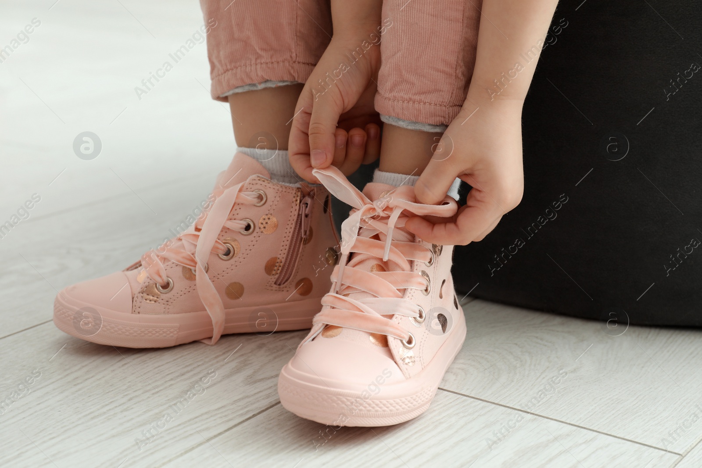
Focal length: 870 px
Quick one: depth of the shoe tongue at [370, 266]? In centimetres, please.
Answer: 53.6 centimetres, roughly.
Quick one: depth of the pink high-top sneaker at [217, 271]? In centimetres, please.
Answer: 59.1 centimetres, roughly.
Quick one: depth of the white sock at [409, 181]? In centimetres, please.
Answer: 54.5 centimetres, roughly.
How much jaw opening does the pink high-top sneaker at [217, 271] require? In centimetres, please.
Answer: Maybe 8.3 centimetres.
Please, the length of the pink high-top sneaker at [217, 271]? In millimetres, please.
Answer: Maybe 192 millimetres.
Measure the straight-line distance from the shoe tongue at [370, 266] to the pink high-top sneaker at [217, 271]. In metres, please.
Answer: It comes to 0.116 metres.
